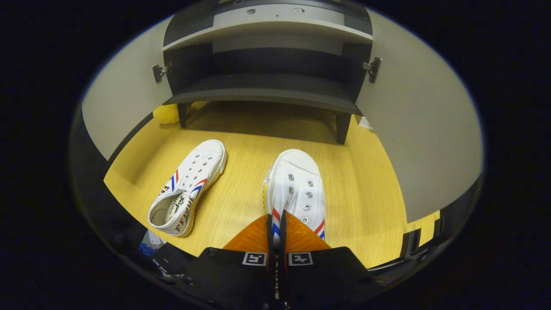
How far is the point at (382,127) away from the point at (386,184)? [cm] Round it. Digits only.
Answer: 19
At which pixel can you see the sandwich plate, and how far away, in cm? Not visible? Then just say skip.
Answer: skip
